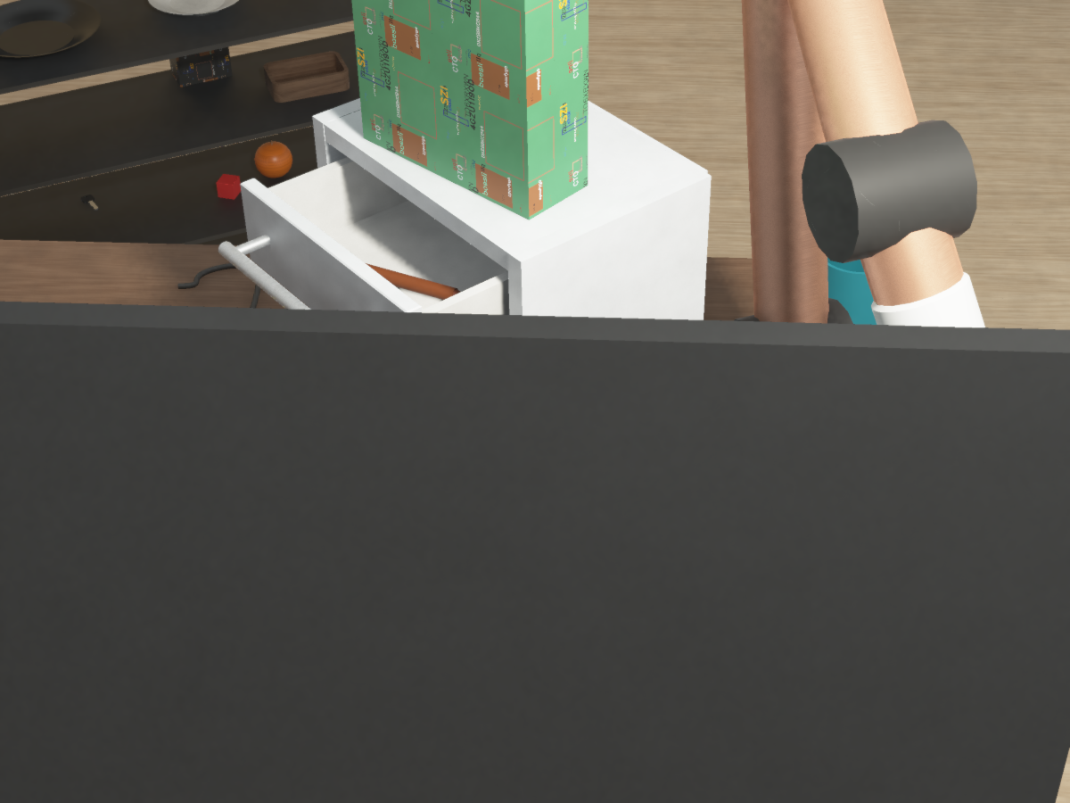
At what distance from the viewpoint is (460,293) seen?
1.19 m

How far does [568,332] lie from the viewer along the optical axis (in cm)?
92.5

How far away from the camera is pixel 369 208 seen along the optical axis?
1365 millimetres

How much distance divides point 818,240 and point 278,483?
0.42 meters

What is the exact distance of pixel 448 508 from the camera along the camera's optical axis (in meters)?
1.00

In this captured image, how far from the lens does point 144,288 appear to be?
1775 mm

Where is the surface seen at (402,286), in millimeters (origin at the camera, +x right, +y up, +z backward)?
(-96, 83, -1287)

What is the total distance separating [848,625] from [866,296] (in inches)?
26.07

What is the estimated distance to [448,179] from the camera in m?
1.25

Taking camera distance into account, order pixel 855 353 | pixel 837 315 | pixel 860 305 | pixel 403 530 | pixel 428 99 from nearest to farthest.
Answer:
pixel 855 353, pixel 403 530, pixel 428 99, pixel 837 315, pixel 860 305

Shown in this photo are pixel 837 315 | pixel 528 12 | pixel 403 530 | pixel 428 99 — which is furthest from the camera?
pixel 837 315

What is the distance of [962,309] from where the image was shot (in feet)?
3.86

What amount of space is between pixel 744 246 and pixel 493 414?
245.2 centimetres

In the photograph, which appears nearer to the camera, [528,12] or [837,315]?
[528,12]

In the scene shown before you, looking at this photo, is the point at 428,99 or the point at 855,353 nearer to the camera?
the point at 855,353

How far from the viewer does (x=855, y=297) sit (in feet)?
5.40

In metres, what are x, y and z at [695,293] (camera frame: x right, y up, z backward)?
(0.118, 0.080, -1.306)

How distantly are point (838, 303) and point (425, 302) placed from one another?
0.40 metres

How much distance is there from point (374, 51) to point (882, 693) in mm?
556

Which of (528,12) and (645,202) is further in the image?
(645,202)

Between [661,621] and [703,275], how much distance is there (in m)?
0.34

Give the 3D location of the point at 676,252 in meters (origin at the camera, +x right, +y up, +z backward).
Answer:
(0.101, 0.106, -1.269)

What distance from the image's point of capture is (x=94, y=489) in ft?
3.31
